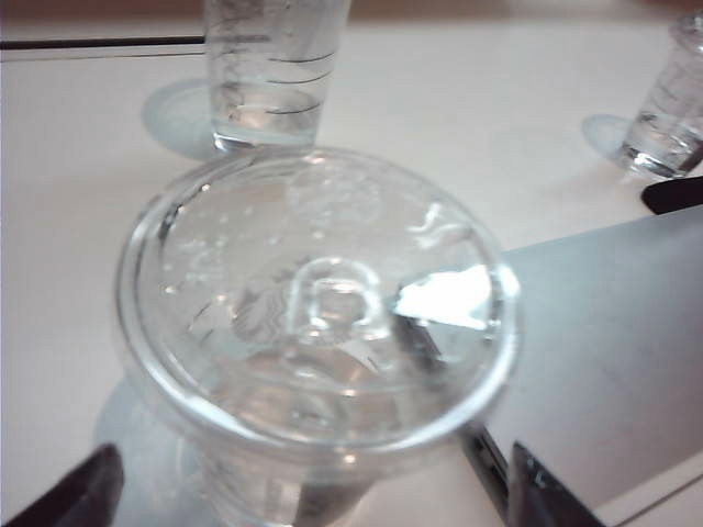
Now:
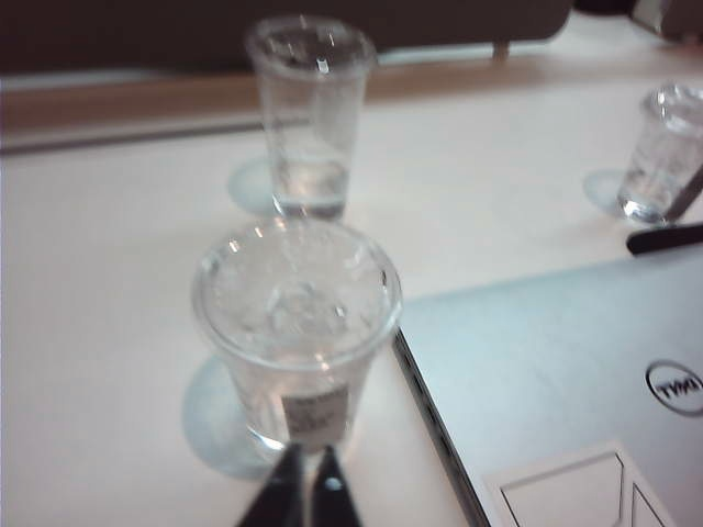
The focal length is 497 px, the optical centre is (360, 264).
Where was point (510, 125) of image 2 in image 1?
[489, 60]
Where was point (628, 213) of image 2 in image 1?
[638, 163]
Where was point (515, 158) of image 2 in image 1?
[503, 97]
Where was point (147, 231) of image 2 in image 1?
[22, 178]
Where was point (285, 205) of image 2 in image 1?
[231, 143]
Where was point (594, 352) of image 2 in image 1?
[656, 337]
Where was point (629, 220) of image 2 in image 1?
[638, 171]
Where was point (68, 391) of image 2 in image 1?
out of view
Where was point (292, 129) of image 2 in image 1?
[249, 22]
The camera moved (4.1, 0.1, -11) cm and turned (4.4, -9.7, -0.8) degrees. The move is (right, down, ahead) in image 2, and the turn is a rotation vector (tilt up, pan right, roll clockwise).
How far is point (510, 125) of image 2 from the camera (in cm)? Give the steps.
In image 1: (489, 60)
Lens distortion: small
With the camera's turn undone = (489, 60) rotated by (-4.4, 9.7, 0.8) degrees = (581, 95)
Disparity in x = 581 - 510 = 71 px
Pixels from centre = 581 - 360 = 221 px
Depth = (focal length * move right - pixels from centre * move ahead) / disparity = (497 * 4.1 - 221 * (-11)) / 71 = (2037.7 - (-2431)) / 71 = 4468.7 / 71 = 62.9 cm
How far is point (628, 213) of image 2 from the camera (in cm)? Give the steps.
In image 1: (638, 163)
Lens distortion: small
With the camera's turn undone = (638, 163) rotated by (-4.4, 9.7, 0.8) degrees = (758, 197)
Disparity in x = 758 - 628 = 130 px
Pixels from centre = 758 - 360 = 398 px
Depth = (focal length * move right - pixels from centre * move ahead) / disparity = (497 * 4.1 - 398 * (-11)) / 130 = (2037.7 - (-4378)) / 130 = 6415.7 / 130 = 49.4 cm
